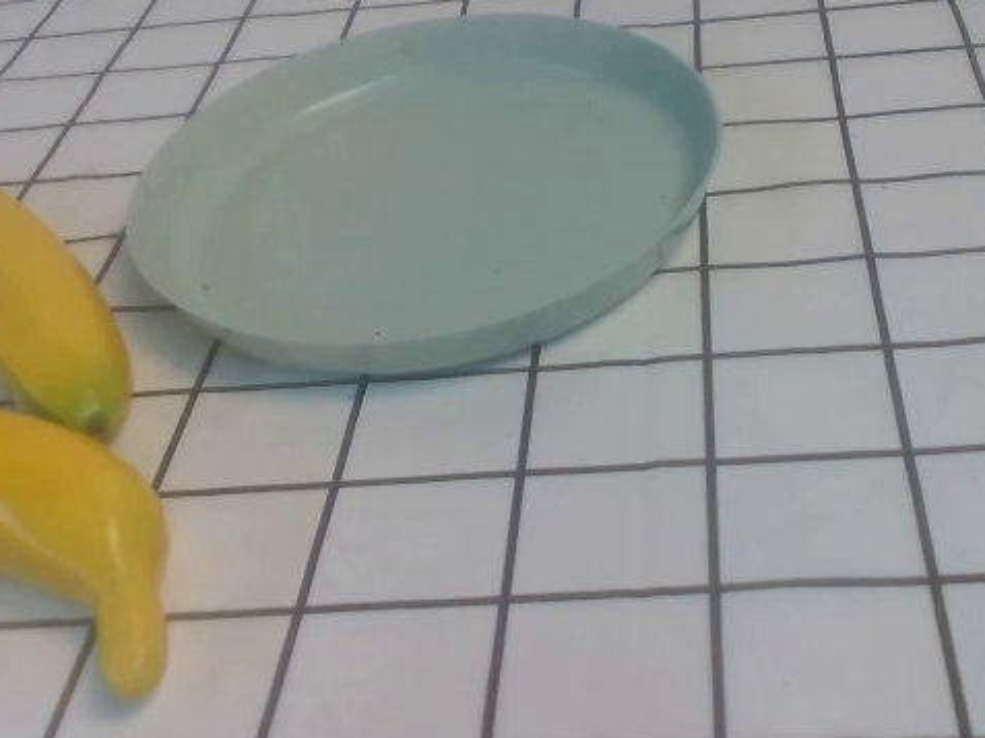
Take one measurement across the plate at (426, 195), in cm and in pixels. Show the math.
Real span ≈ 17.6 cm
Edge pixels: (133, 256), (718, 138)
Span in pixels = √((718 − 133)² + (256 − 138)²) = 597 px
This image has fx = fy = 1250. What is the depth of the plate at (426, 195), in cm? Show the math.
Distance from the camera = focal length × real span ÷ span in pixels = 1250 × 17.6 ÷ 597 = 36.9 cm
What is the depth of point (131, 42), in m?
0.512
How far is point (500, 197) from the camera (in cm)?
39.0
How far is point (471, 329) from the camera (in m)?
0.323
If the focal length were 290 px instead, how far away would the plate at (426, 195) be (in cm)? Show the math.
Distance from the camera = focal length × real span ÷ span in pixels = 290 × 17.6 ÷ 597 = 8.5 cm
